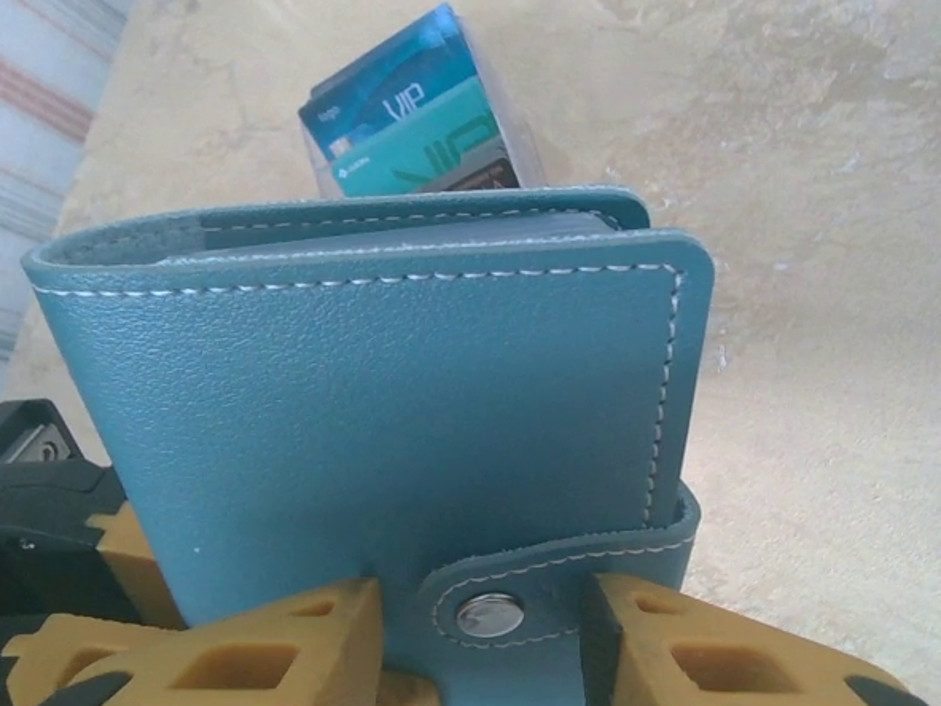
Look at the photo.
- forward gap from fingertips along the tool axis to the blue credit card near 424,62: 10.8 inches
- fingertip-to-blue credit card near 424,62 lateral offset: left 1.3 inches
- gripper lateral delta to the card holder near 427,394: left 0.3 inches
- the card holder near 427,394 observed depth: 2.8 inches
